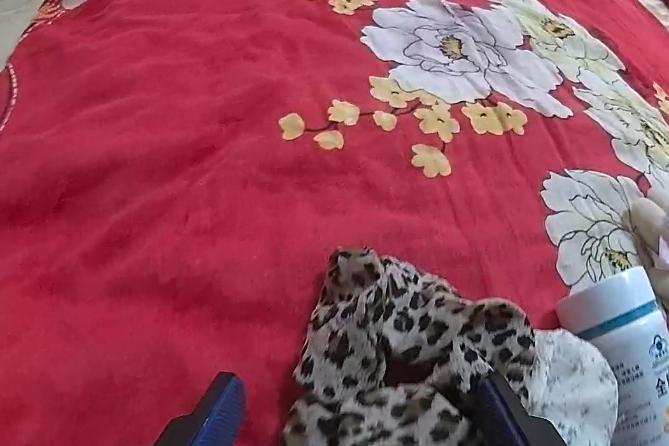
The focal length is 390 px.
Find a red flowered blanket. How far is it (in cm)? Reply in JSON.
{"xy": [232, 99], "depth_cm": 19.6}
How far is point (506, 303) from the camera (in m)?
0.128
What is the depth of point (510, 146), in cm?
21.3
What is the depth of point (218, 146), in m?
0.180
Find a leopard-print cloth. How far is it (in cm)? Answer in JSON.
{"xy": [394, 352], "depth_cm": 12.0}
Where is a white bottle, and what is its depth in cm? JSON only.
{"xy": [617, 315], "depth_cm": 13.6}
